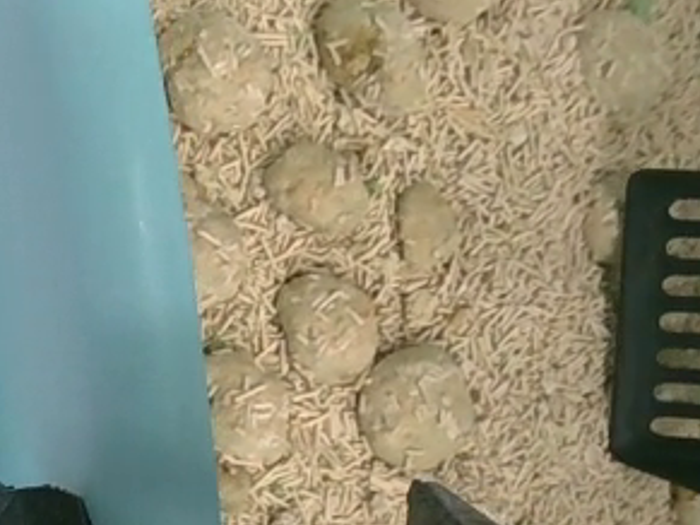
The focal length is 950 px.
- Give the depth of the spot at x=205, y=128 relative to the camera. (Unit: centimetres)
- Around 26.2 centimetres.
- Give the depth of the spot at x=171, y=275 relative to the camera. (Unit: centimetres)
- Around 12.8 centimetres.
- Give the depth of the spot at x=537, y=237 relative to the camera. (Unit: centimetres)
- Around 30.6 centimetres.
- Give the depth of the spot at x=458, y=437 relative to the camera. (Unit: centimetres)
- Around 28.8 centimetres.
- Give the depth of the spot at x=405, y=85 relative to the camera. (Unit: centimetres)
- Around 27.6 centimetres.
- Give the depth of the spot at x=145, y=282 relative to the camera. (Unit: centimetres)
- Around 12.6 centimetres.
